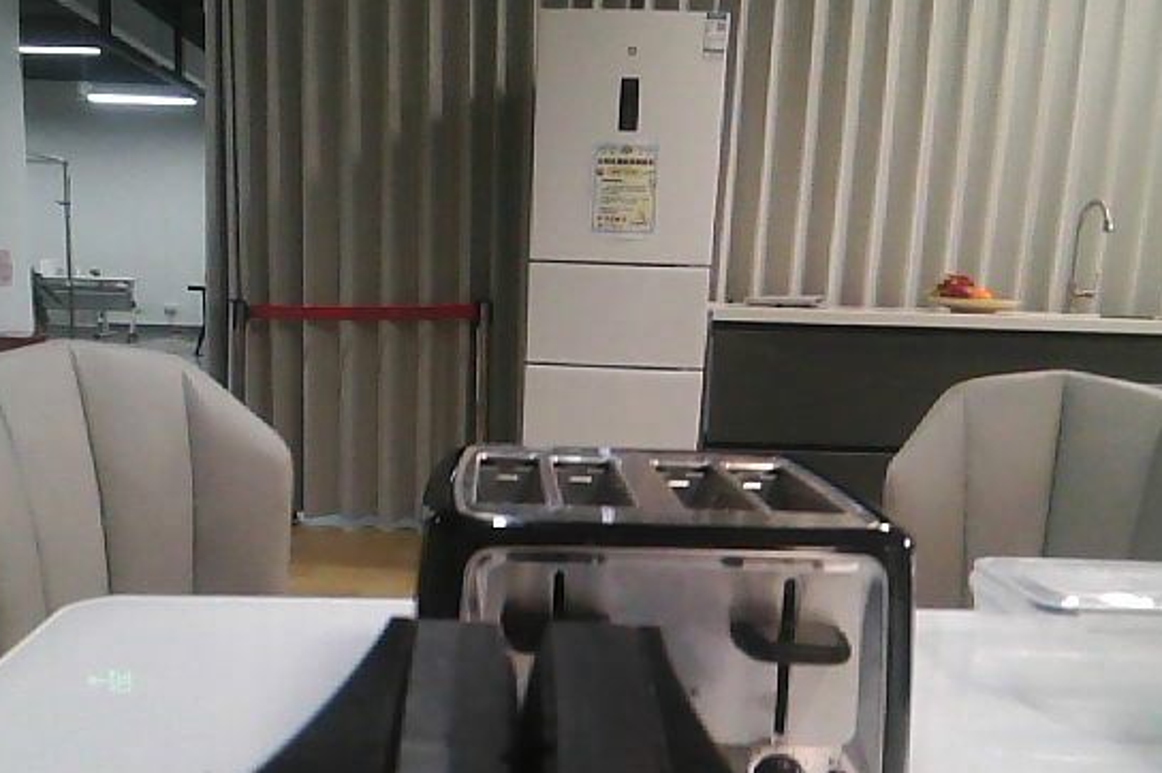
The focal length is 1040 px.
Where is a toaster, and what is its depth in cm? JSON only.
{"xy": [772, 581], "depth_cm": 52.3}
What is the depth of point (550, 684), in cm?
10.4
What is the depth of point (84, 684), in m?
0.739
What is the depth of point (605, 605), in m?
0.527
